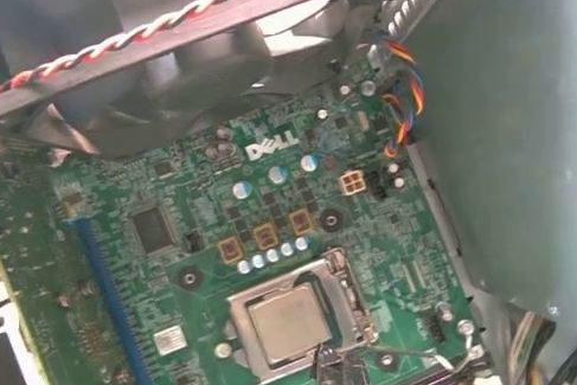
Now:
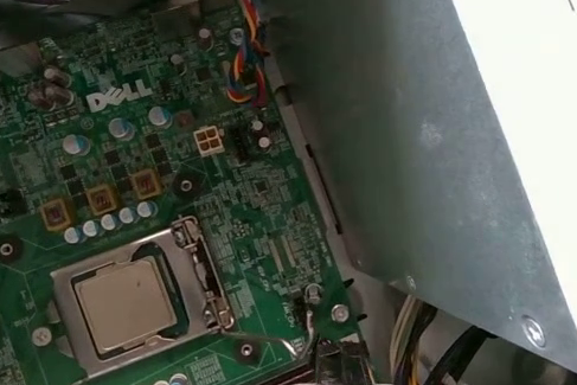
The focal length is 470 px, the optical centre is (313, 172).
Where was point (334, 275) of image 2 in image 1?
[460, 294]
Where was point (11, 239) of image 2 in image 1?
[192, 270]
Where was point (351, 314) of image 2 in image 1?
[475, 328]
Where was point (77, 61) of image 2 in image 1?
[236, 117]
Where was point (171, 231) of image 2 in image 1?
[324, 261]
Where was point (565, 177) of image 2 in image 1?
out of view
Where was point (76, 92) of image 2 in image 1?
[237, 144]
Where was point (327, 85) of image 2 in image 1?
[471, 143]
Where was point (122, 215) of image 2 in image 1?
[284, 249]
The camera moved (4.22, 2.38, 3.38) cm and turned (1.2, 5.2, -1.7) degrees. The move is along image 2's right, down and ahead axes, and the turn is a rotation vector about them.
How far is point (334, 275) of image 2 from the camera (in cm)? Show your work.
Match in image 1: (460, 294)
Lens distortion: small
Without the rotation = (460, 294) rotated by (-1.2, -5.2, 1.7) degrees = (411, 305)
Parallax in x = 411 - 334 = 77 px
Pixels from centre = 411 - 313 = 98 px
Depth = (focal length * move right - pixels from centre * move ahead) / parallax = (470 * 4.22 - 98 * 3.38) / 77 = (1983.4 - 331.24) / 77 = 1652.16 / 77 = 21.5 cm
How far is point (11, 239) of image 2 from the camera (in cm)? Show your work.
Match in image 1: (192, 270)
Lens distortion: small
Without the rotation = (192, 270) rotated by (-1.2, -5.2, 1.7) degrees = (141, 279)
Parallax in x = 141 - 11 = 130 px
Pixels from centre = 141 - 313 = -172 px
Depth = (focal length * move right - pixels from centre * move ahead) / parallax = (470 * 4.22 - (-172) * 3.38) / 130 = (1983.4 - (-581.36)) / 130 = 2564.76 / 130 = 19.7 cm
